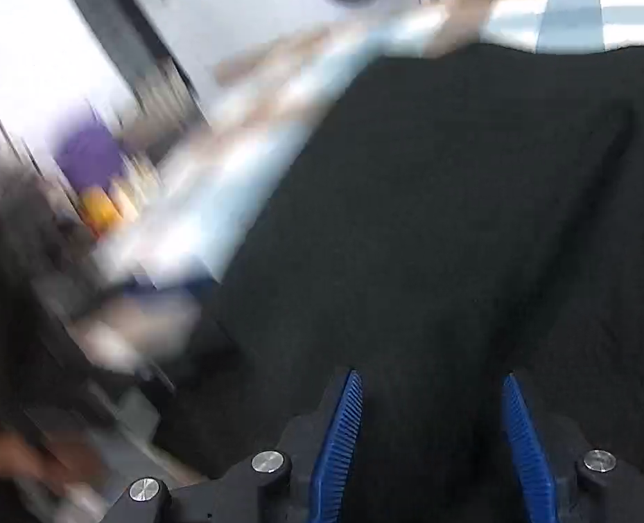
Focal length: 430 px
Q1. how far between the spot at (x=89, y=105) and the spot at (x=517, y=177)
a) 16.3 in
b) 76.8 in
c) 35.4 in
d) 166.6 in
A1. b) 76.8 in

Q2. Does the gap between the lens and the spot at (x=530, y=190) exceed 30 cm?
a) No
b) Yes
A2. a) No

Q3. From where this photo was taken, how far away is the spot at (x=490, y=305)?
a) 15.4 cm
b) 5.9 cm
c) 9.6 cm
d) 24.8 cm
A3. a) 15.4 cm

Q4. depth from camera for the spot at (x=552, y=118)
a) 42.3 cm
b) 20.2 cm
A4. b) 20.2 cm

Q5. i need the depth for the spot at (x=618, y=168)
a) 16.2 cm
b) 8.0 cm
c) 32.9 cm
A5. a) 16.2 cm

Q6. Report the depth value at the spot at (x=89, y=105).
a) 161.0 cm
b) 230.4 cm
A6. a) 161.0 cm

